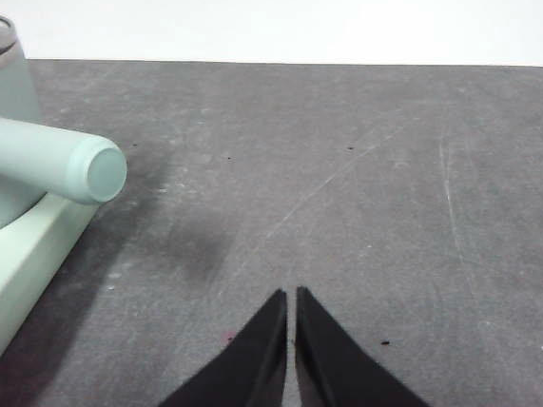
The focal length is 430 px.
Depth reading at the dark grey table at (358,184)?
The estimated depth of the dark grey table at (358,184) from the camera is 38.8 centimeters.

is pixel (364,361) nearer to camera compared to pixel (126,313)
yes

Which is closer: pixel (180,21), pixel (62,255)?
Between pixel (62,255) and pixel (180,21), the nearer to the camera turns out to be pixel (62,255).

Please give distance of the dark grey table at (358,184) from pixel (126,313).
The Euclidean distance from the dark grey table at (358,184) to pixel (126,313) measures 22.3 centimeters.

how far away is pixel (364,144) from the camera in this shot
Looking through the camera, pixel (364,144) is about 45.2 centimeters away.

